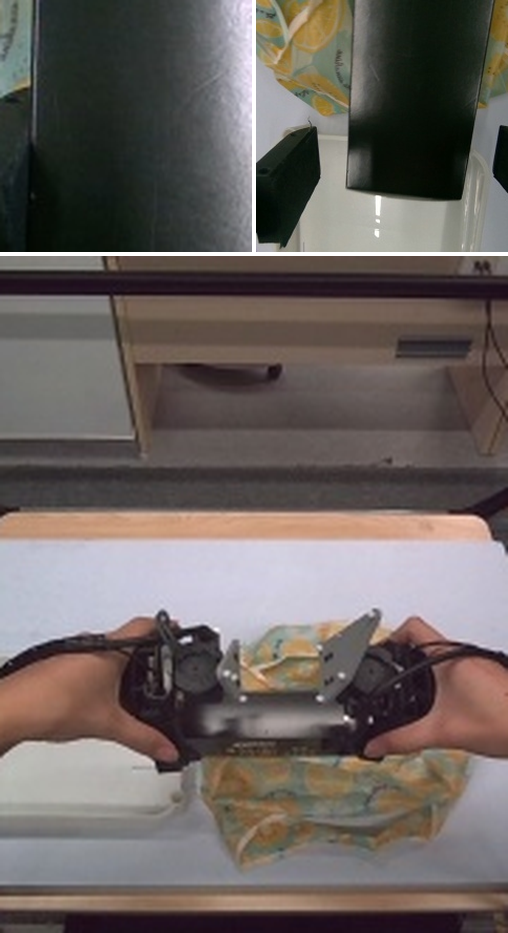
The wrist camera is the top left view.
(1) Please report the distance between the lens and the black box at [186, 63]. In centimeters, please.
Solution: The camera is 8.5 centimeters from the black box at [186, 63].
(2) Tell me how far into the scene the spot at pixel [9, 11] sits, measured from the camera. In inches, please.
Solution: About 7.3 inches.
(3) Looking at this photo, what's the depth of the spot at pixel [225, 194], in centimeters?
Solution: That's 8.3 centimeters.
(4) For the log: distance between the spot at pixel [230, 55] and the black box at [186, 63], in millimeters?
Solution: Around 7 millimeters, point to point.
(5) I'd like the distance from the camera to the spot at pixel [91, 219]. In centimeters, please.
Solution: It's roughly 8.3 centimeters from the lens.
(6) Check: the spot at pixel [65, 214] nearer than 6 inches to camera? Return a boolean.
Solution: True
